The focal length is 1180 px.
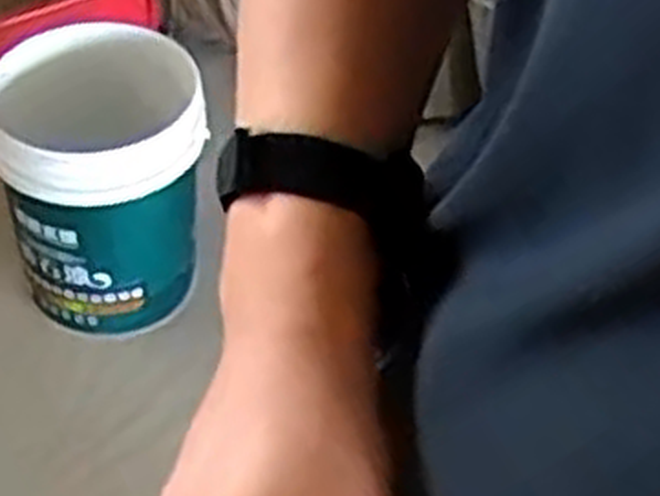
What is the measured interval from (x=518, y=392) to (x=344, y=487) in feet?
0.23

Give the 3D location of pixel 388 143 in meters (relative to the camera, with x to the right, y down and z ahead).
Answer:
(0.020, -0.038, 0.444)

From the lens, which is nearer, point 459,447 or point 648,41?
point 648,41

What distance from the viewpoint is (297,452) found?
0.37 meters

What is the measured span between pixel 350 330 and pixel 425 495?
0.181 feet

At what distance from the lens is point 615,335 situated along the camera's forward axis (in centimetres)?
30.0

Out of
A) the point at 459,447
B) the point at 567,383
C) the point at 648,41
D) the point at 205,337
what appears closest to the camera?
the point at 648,41

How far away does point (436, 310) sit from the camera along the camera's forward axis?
1.280 feet

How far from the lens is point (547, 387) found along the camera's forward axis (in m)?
0.33

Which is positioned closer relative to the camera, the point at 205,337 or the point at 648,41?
the point at 648,41

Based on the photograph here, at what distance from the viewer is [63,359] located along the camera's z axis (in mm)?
1918

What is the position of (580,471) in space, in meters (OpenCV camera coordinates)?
(0.060, 0.055, 0.315)

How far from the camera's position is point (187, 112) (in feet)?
5.41

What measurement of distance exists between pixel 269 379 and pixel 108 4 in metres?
2.05

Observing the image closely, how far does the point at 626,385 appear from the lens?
29.7 centimetres

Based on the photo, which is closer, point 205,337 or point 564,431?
point 564,431

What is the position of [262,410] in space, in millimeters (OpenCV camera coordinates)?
(-22, 51, 381)

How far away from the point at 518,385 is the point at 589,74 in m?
0.09

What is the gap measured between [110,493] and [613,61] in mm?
1263

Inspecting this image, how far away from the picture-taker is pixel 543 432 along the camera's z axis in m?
0.33

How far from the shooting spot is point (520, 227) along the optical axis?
1.121 feet

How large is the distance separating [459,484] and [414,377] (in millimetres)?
43

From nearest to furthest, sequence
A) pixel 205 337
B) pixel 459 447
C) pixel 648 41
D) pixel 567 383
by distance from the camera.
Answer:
pixel 648 41 → pixel 567 383 → pixel 459 447 → pixel 205 337
